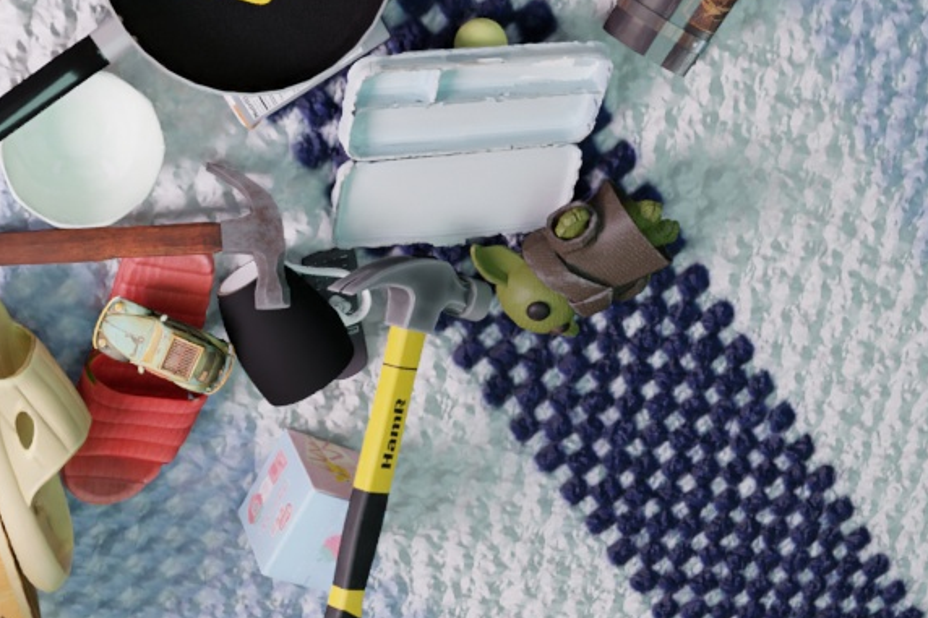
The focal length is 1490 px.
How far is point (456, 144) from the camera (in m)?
1.13
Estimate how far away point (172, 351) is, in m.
1.10
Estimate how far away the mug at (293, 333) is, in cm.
117.4
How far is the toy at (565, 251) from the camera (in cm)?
120.7
